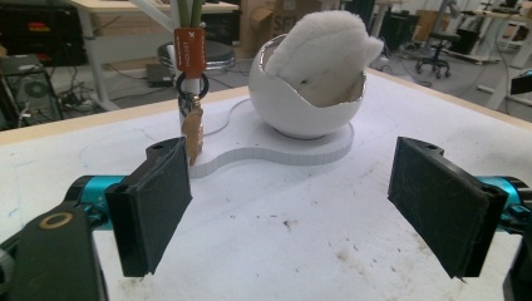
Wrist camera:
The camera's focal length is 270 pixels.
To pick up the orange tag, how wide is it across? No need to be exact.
2 centimeters.

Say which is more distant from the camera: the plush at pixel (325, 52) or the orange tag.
The plush.

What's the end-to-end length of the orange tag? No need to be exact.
4 centimeters.

